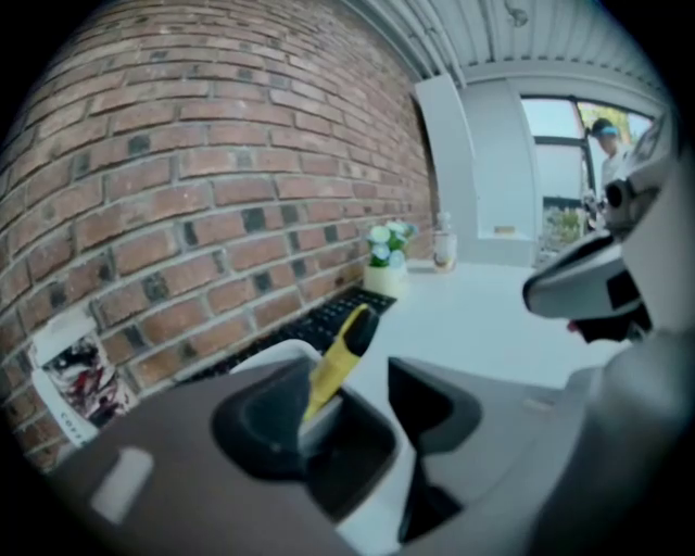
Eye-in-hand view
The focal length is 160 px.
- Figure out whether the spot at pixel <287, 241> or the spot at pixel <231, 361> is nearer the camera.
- the spot at pixel <231, 361>
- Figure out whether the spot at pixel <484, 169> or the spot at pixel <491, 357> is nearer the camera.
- the spot at pixel <491, 357>
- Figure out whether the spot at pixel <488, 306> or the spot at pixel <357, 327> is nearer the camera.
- the spot at pixel <357, 327>
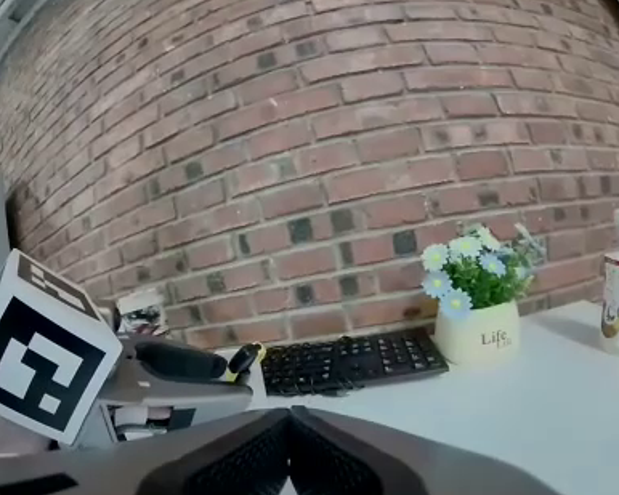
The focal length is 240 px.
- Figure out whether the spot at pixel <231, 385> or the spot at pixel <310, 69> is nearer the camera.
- the spot at pixel <231, 385>
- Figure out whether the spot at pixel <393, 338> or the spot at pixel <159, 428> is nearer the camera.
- the spot at pixel <159, 428>
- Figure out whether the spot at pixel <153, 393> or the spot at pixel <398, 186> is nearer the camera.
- the spot at pixel <153, 393>
